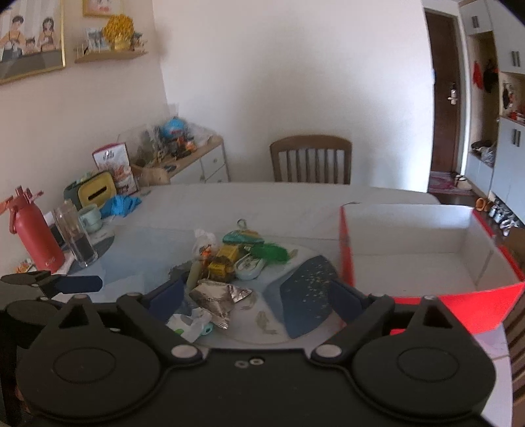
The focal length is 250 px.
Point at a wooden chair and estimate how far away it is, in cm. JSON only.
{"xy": [311, 159], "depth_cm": 132.8}
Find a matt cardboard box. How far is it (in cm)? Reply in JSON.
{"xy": [427, 253], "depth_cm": 40.2}
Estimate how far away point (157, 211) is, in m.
0.752
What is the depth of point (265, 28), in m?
1.023
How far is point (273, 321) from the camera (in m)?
0.350
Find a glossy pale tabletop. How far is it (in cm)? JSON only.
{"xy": [262, 200], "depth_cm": 70.2}
